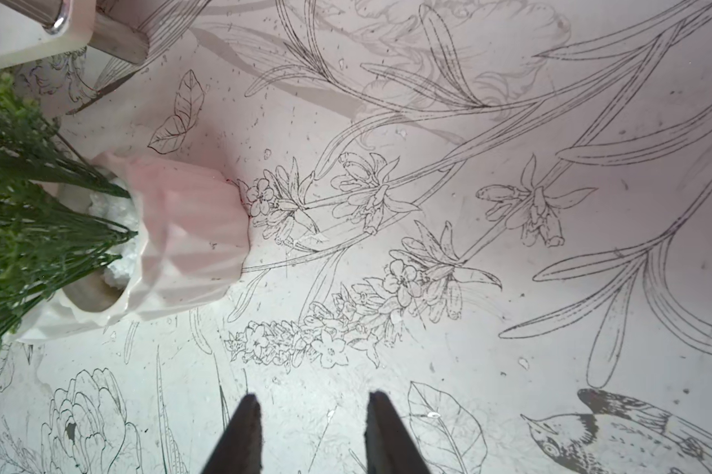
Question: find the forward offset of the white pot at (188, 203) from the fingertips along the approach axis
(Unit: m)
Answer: 0.121

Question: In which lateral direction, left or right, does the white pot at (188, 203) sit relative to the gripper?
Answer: left

